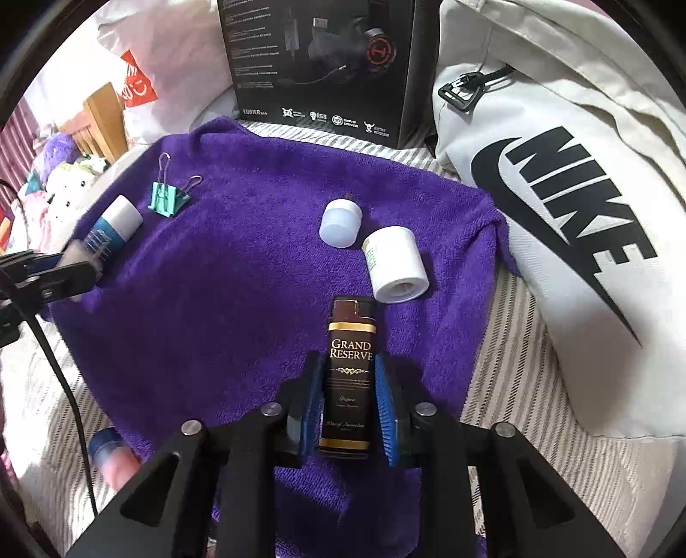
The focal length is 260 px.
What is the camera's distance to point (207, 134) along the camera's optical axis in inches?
7.41

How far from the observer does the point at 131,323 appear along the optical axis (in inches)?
5.32

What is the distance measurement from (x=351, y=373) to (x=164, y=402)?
0.109 m

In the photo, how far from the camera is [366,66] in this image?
0.162m

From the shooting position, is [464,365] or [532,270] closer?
[464,365]

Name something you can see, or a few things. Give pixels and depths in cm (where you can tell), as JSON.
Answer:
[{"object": "brown Grand Reserve lighter", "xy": [350, 374], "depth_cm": 11.5}, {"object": "small bottle", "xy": [109, 455]}, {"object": "roll", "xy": [397, 264], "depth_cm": 12.3}]

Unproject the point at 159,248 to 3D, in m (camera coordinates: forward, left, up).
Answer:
(0.164, 0.146, 0.033)

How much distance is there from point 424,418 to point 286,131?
0.293 meters

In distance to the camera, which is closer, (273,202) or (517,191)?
(517,191)

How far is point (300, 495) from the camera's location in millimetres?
95

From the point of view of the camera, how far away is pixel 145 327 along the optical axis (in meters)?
0.134

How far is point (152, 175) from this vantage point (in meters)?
0.202

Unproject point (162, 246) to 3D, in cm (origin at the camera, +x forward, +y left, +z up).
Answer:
(16.4, 14.4, 3.5)

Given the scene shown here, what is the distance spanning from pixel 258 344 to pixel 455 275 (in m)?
0.111

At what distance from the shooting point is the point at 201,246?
0.163 meters

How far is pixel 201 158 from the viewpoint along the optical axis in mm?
196

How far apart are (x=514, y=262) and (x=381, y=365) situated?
11.2 centimetres

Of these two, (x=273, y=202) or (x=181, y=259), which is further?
(x=273, y=202)
